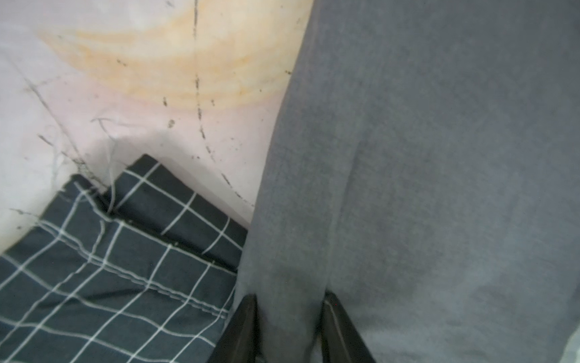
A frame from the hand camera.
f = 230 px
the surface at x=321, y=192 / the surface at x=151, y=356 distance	0.100 metres
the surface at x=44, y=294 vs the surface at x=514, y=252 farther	The surface at x=514, y=252
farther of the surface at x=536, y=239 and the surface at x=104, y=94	The surface at x=536, y=239
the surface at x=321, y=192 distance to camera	0.089 metres
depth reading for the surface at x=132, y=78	0.086 metres
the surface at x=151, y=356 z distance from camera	0.098 metres
